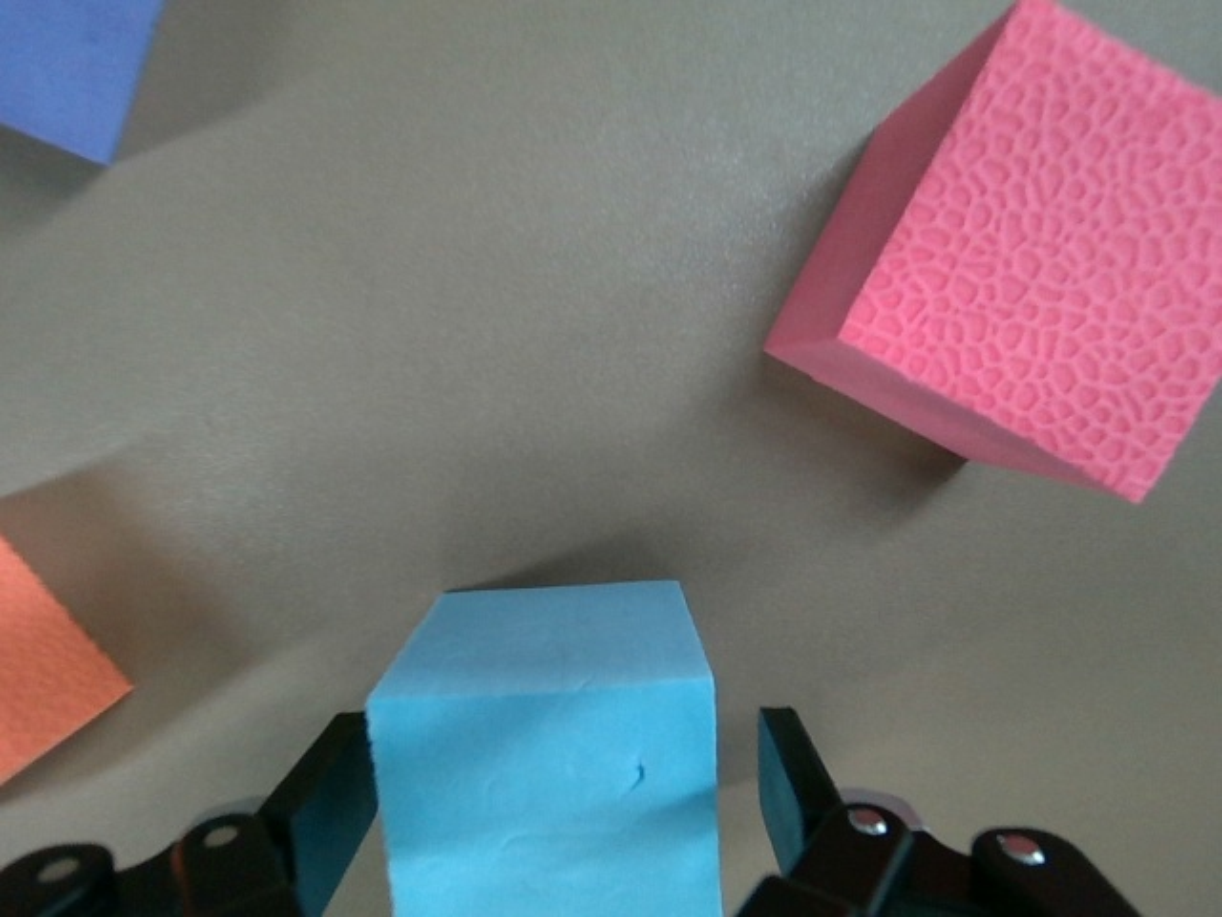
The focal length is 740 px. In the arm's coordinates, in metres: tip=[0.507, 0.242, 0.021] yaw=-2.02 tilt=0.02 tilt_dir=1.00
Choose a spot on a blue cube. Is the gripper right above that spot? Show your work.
Blue cube: at (543, 747)
Where the gripper would land: (566, 730)
Error right in the image ≈ -0.001 m
Error up in the image ≈ 0.014 m (measured parallel to the ground, though from here the point appears below the landing spot)
Image right, in the arm's axes = (cos(yaw), sin(yaw)) = (cos(-2.02), sin(-2.02)) = (-0.434, -0.901)
Image up, in the arm's axes = (-sin(yaw), cos(yaw)) = (0.901, -0.434)
Move = error right × image right + error up × image up = -0.001 × (-0.434, -0.901) + 0.014 × (0.901, -0.434) = (0.013, -0.005) m
Goal = tip + move = (0.507, 0.242) + (0.013, -0.005) = (0.520, 0.237) m
Length of the move = √(0.013² + (-0.005)²) = 0.014 m
Lined up (within 0.02 m)? 0.014 < 0.02, so yes
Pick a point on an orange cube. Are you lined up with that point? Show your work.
Orange cube: at (48, 660)
Where the gripper would land: (566, 730)
Error right in the image ≈ -0.122 m
Error up in the image ≈ 0.014 m
Image right, in the arm's axes = (cos(yaw), sin(yaw)) = (cos(-2.02), sin(-2.02)) = (-0.434, -0.901)
Image up, in the arm's axes = (-sin(yaw), cos(yaw)) = (0.901, -0.434)
Move = error right × image right + error up × image up = -0.122 × (-0.434, -0.901) + 0.014 × (0.901, -0.434) = (0.066, 0.104) m
Goal = tip + move = (0.507, 0.242) + (0.066, 0.104) = (0.573, 0.346) m
Length of the move = √(0.066² + 0.104²) = 0.123 m
Lined up (within 0.02 m)? 0.123 ≥ 0.02, so no
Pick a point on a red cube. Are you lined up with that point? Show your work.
Red cube: at (1012, 249)
Where the gripper would land: (566, 730)
Error right in the image ≈ 0.076 m
Error up in the image ≈ 0.098 m
Image right, in the arm's axes = (cos(yaw), sin(yaw)) = (cos(-2.02), sin(-2.02)) = (-0.434, -0.901)
Image up, in the arm's axes = (-sin(yaw), cos(yaw)) = (0.901, -0.434)
Move = error right × image right + error up × image up = 0.076 × (-0.434, -0.901) + 0.098 × (0.901, -0.434) = (0.055, -0.111) m
Goal = tip + move = (0.507, 0.242) + (0.055, -0.111) = (0.562, 0.131) m
Length of the move = √(0.055² + (-0.111)²) = 0.124 m
Lined up (within 0.02 m)? 0.124 ≥ 0.02, so no
